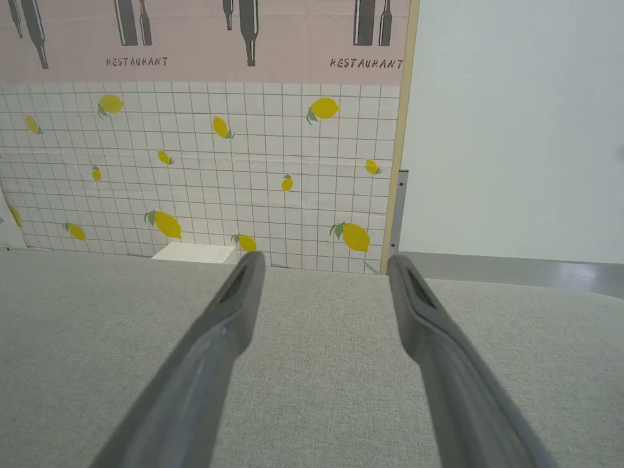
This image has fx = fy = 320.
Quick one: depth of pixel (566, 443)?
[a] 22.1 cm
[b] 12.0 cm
a
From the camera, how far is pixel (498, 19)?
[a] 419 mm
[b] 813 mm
b
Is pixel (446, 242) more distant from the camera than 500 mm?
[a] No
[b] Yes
b
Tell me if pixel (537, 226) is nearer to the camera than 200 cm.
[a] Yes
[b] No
a
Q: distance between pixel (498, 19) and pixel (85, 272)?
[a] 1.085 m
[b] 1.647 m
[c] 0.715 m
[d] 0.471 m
a
